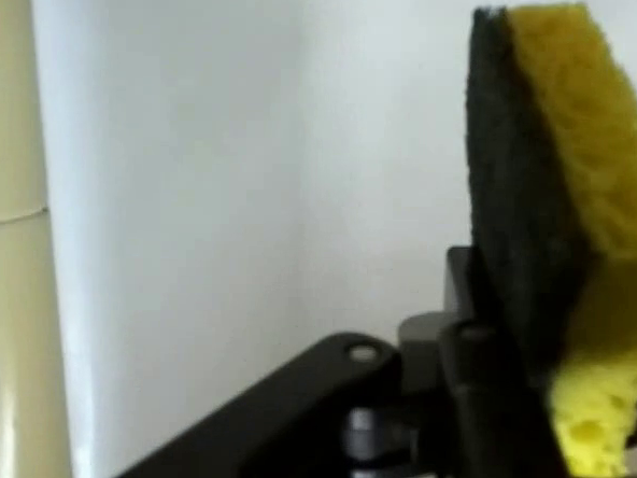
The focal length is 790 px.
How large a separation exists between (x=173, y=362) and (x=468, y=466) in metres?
0.180

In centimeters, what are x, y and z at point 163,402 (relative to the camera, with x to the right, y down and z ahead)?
(-4.9, 5.2, 25.6)

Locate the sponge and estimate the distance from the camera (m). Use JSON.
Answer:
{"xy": [595, 139], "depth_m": 0.101}

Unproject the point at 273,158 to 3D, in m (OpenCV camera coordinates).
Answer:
(-0.017, -0.031, 0.305)

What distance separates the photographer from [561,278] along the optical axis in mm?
97

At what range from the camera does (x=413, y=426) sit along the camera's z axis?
0.400 feet

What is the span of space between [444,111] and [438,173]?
2.6 centimetres

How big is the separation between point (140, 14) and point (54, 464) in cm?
12.4

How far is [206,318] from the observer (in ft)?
0.898

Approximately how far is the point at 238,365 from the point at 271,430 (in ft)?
0.659

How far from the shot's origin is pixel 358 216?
13.39 inches

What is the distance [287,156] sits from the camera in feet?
1.030

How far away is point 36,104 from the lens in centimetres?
19.4

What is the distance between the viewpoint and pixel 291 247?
1.084 feet

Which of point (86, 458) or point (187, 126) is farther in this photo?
point (187, 126)

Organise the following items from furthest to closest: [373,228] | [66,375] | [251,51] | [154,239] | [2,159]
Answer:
1. [373,228]
2. [251,51]
3. [154,239]
4. [66,375]
5. [2,159]

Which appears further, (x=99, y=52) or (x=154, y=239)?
(x=154, y=239)

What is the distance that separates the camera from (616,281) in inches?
3.58
